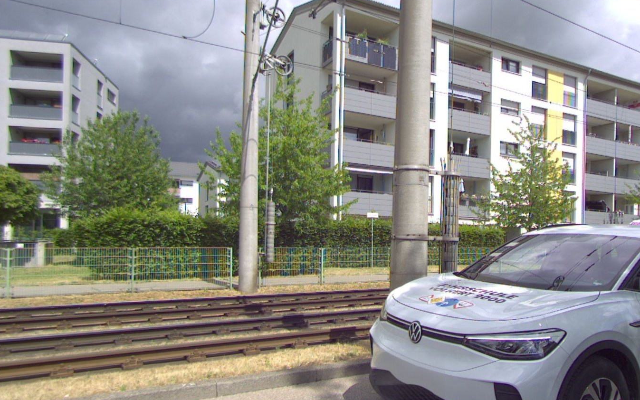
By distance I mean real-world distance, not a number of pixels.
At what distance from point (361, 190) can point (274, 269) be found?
11.0 metres

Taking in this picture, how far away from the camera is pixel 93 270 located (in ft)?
46.0

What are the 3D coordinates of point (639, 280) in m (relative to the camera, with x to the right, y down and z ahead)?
(2.37, 0.57, 3.30)

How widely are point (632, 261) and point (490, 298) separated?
1200 millimetres

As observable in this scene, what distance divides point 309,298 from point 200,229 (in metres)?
5.96

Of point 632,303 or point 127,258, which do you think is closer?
point 632,303

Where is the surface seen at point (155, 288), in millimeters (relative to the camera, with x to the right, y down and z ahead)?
(-4138, 2146, 11991)

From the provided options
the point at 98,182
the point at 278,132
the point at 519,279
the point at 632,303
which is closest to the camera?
the point at 632,303

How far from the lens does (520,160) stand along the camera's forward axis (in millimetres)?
28385

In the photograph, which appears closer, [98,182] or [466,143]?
[98,182]

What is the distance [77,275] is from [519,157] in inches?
877

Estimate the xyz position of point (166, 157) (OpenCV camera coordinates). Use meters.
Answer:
(-7.71, -2.02, 24.32)

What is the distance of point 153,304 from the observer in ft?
33.6

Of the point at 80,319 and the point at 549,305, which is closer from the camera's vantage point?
the point at 549,305

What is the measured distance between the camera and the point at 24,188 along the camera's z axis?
21.3 m

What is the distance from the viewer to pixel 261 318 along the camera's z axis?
8209mm

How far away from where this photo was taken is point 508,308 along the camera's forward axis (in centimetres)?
283

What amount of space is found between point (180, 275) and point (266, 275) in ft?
7.62

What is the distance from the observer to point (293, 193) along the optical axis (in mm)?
16071

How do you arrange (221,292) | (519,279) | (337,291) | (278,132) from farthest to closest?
(278,132)
(337,291)
(221,292)
(519,279)

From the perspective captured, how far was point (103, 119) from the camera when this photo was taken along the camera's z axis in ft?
75.6

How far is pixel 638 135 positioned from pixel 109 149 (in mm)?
39743

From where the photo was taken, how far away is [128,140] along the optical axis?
78.7ft
